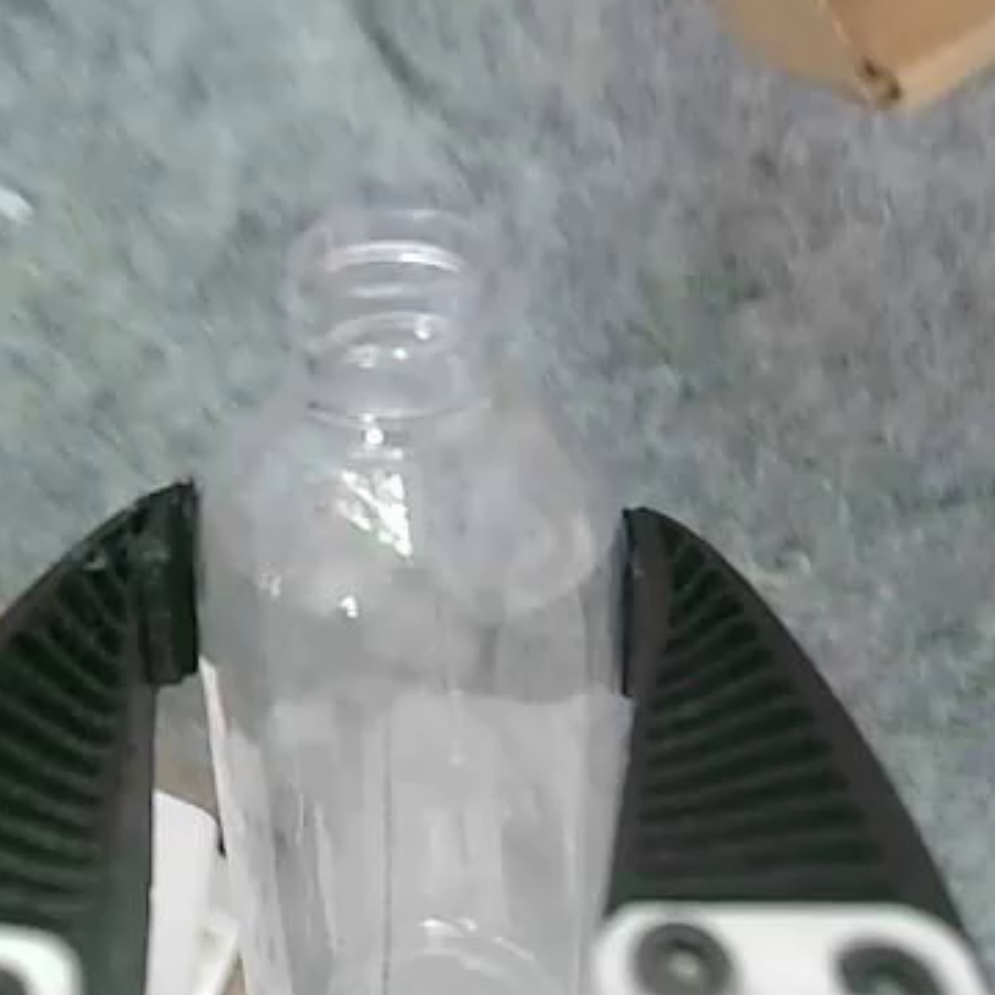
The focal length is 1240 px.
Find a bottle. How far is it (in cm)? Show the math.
Position in the image: (406, 549)
Opposite edges: (202, 607), (613, 607)
Span in pixels = 613 - 202 = 411 px
Actual span ≈ 4.3 cm
Depth = focal length · actual span / span in pixels = 1240 · 4.3 / 411 = 13.0 cm
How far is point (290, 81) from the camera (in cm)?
20.1
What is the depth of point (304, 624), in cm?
12.9
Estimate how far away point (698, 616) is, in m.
0.11
